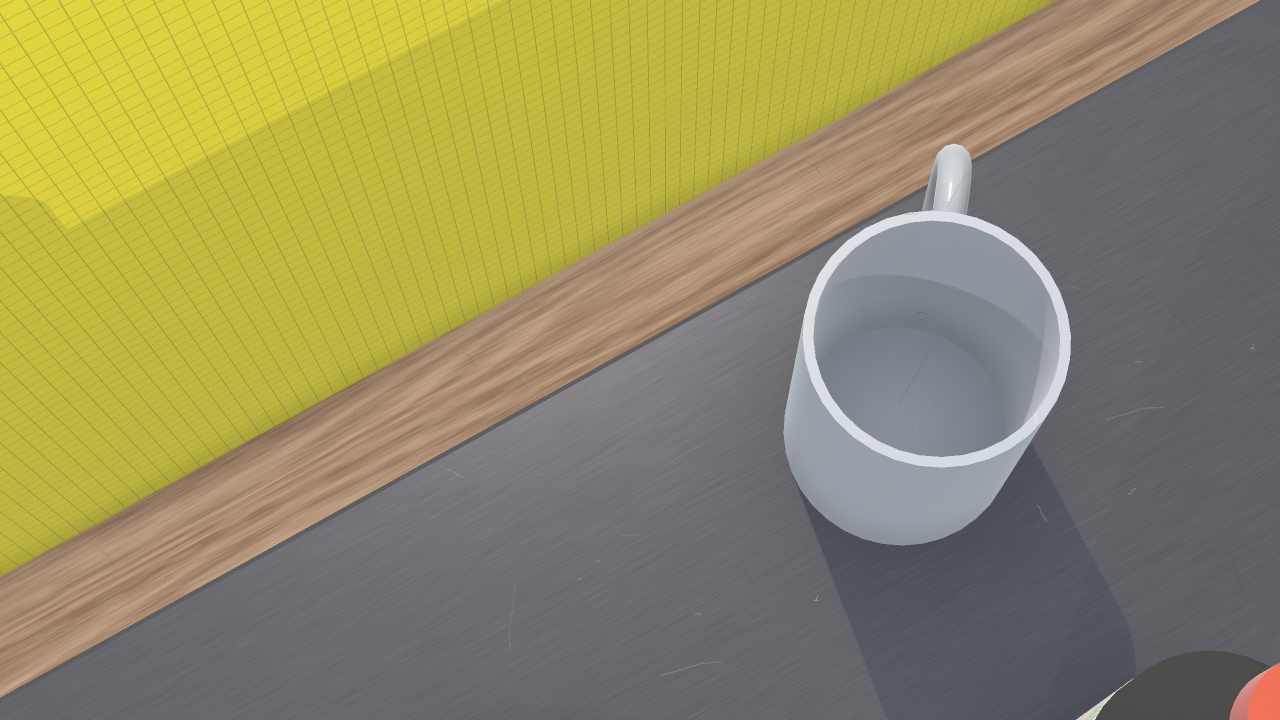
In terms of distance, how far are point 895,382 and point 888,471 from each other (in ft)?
0.341

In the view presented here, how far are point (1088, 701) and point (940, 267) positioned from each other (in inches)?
5.81

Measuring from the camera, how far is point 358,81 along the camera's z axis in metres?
1.136

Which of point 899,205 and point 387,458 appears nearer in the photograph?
point 899,205

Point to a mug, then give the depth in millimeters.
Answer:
[923,368], 744 millimeters

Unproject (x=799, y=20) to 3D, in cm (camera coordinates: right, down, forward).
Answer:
(9.7, -20.6, 138.8)

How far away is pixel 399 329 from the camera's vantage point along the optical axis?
1.503 m

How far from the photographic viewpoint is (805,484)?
0.726m

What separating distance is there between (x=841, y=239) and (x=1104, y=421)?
10.5cm

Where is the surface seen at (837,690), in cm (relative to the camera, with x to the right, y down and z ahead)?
(6.2, 10.4, 72.0)

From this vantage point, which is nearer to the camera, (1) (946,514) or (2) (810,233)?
(1) (946,514)

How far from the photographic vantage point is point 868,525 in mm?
713

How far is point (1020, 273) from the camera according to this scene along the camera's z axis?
65.5 centimetres

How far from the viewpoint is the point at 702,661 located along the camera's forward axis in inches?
28.47

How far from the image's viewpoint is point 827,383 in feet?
2.439

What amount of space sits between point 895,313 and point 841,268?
8.4 cm

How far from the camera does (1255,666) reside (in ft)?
1.869

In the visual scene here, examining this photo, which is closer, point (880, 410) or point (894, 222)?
point (894, 222)
